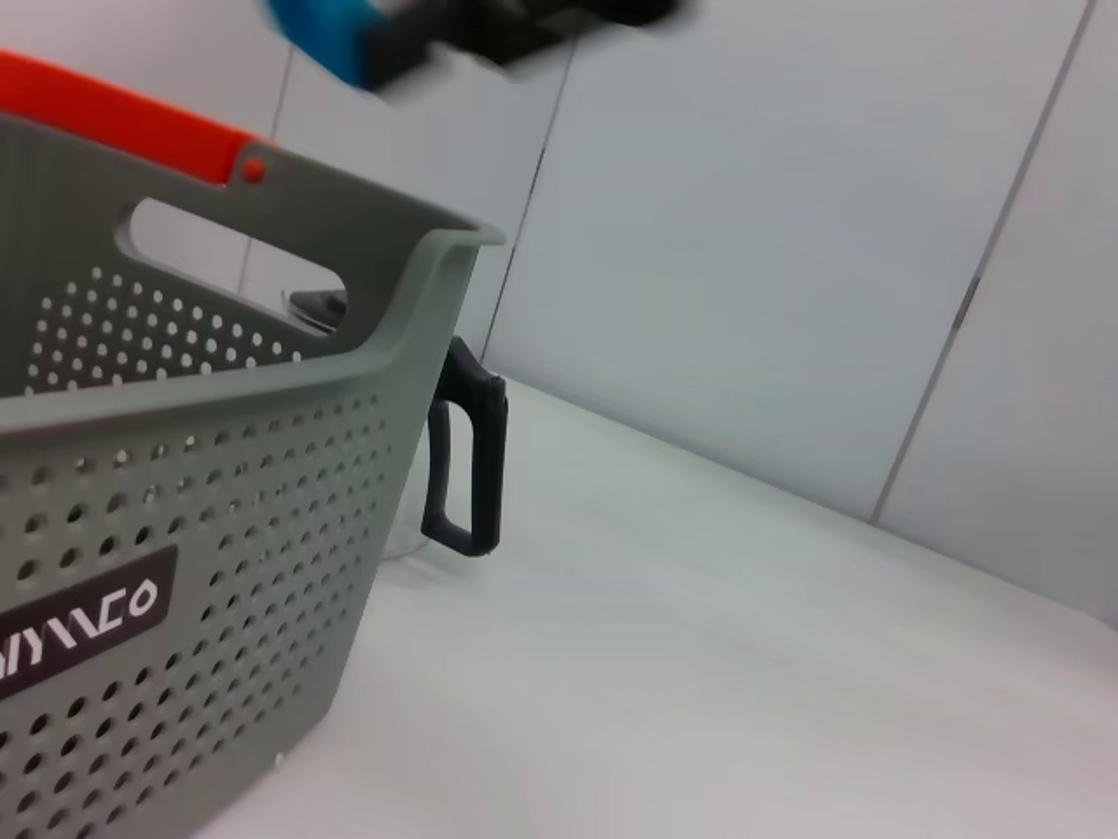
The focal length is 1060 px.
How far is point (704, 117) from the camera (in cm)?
91.8
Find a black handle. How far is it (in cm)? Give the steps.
Location: (467, 385)
Endpoints: (459, 550), (472, 355)
Apparent size = √((472 - 459)² + (550 - 355)²) = 195 px
Actual size ≈ 10.0 cm
Depth = focal length · actual size / apparent size = 1060 · 10.0 / 195 = 54.4 cm
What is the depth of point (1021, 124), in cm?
82.5
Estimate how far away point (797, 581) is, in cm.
72.3
